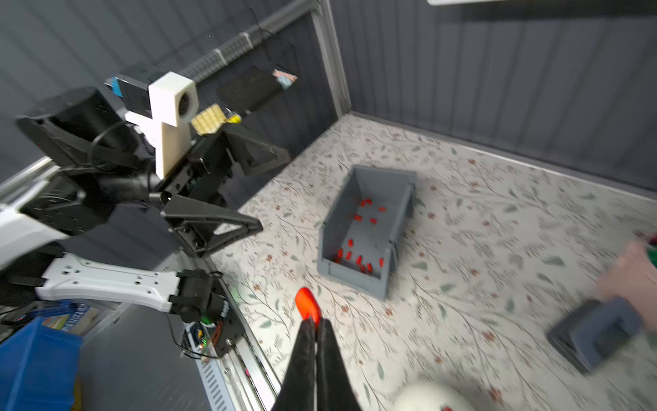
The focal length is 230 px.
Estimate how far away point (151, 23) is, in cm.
51.3
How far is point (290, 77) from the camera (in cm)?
62.5
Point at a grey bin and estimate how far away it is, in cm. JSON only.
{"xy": [386, 186], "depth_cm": 56.7}
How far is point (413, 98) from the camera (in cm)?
71.9
